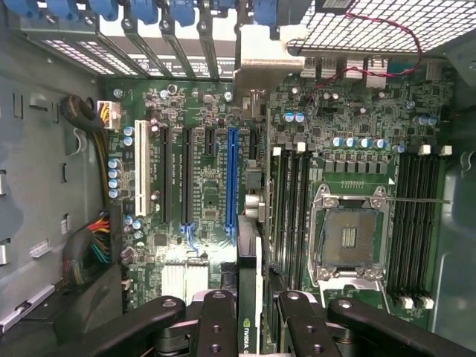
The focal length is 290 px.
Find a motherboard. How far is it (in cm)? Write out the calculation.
Location: (349, 148)
Edge pixels: (109, 184), (440, 198)
Span in pixels = sqrt((440 - 109)**2 + (198 - 184)**2) = 331 px
True span ~ 31.3 cm
Depth = focal length * true span / span in pixels = 290 * 31.3 / 331 = 27.4 cm
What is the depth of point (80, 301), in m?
0.20
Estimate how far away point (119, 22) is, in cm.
15.7
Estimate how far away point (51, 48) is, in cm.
18.2
